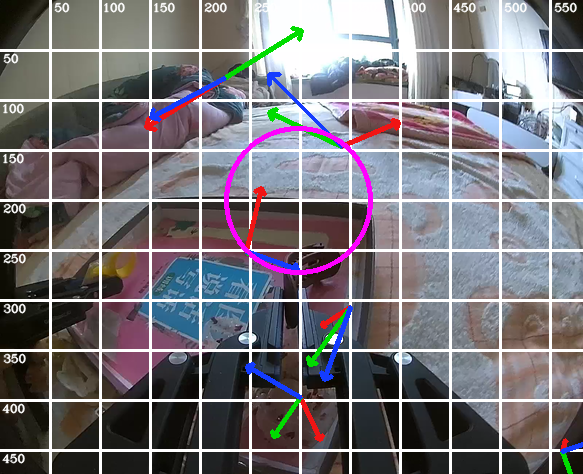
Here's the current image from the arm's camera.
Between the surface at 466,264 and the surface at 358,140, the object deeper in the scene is the surface at 358,140.
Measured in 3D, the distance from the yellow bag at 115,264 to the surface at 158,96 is forty-seven inches.
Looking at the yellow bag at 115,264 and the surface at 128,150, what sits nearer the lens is the yellow bag at 115,264.
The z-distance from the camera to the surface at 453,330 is five inches.
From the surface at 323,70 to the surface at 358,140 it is ninety-four inches.
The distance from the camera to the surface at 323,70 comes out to eighty-two inches.
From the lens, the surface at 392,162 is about fifteen inches away.
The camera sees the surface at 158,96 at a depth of thirty-five inches.
